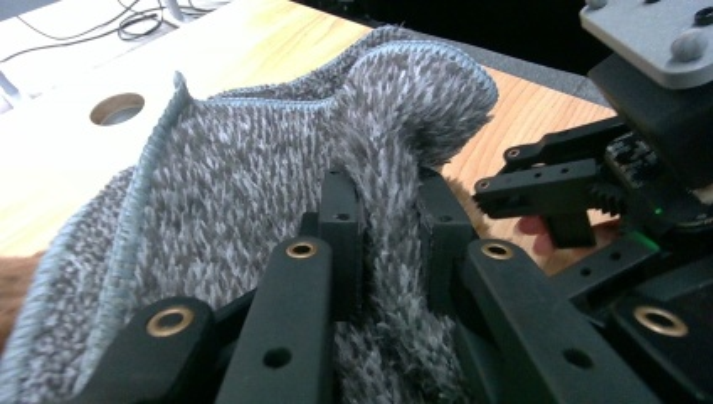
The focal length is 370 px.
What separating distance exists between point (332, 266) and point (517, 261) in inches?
1.46

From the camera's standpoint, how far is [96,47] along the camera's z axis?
5.392 ft

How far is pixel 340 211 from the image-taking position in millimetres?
87

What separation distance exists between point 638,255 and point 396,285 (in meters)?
0.08

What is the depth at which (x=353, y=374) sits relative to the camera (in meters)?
0.08

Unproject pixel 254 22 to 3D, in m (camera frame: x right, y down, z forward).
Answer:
(-0.121, -0.213, 0.431)

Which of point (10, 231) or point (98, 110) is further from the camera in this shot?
point (98, 110)

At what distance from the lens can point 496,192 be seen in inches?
6.66

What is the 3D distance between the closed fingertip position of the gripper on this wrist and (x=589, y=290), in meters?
0.08

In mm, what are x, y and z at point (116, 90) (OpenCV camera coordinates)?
(-238, -111, 360)

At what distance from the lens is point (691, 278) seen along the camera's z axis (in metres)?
0.10

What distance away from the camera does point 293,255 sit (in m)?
0.07

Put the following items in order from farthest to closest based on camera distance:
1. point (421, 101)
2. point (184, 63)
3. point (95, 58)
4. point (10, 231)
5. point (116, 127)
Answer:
point (95, 58) → point (184, 63) → point (116, 127) → point (10, 231) → point (421, 101)

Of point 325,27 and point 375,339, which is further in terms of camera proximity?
point 325,27

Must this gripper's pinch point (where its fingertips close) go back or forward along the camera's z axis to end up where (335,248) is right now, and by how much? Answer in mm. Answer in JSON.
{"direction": "back", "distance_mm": 24}

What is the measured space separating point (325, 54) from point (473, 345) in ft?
1.19

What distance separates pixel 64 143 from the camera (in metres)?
0.31

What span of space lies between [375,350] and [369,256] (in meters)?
0.02

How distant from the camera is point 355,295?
8.4 cm

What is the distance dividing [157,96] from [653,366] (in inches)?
15.65

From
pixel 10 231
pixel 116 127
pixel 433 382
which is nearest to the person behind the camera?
pixel 433 382

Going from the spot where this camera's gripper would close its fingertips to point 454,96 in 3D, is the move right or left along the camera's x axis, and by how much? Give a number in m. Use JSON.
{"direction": "right", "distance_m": 0.022}

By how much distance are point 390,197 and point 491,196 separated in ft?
0.32

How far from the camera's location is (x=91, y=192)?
0.904ft

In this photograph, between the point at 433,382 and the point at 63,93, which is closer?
the point at 433,382

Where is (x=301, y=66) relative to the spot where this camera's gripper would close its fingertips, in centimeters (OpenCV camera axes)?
(-6.0, -13.2, 26.0)

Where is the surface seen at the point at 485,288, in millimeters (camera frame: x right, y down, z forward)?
(23, 16, 67)
